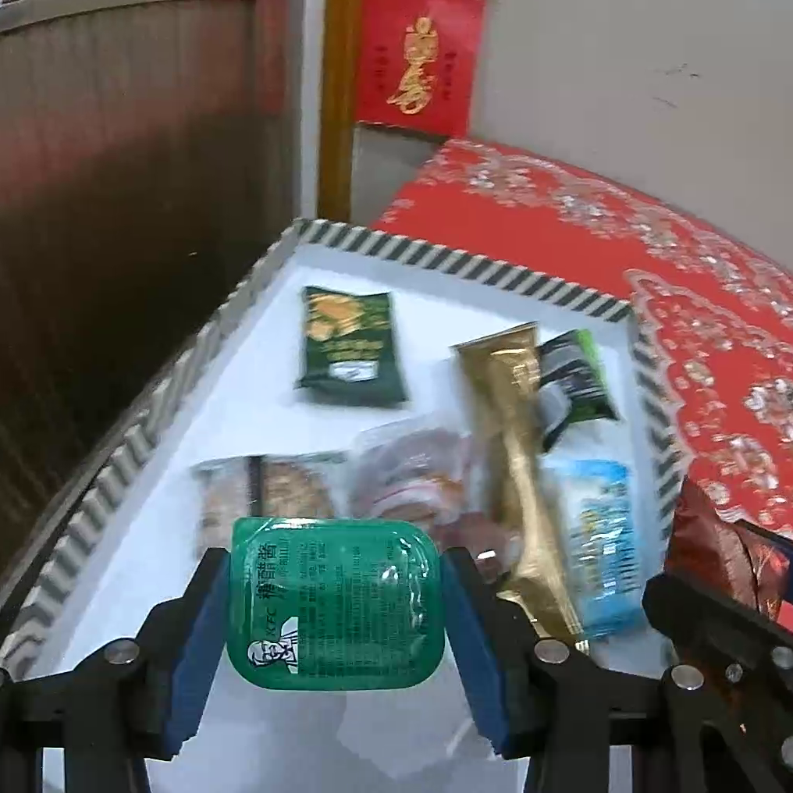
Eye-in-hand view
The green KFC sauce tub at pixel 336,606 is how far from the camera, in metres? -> 0.107 m.
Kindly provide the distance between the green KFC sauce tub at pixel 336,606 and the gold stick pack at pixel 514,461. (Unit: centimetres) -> 10.1 cm.
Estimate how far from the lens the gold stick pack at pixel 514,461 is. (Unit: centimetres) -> 17.5 cm.
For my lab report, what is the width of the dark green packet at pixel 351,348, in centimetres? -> 4.8 cm.
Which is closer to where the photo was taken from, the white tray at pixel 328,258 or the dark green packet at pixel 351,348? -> The dark green packet.
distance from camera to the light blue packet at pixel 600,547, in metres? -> 0.166 m.
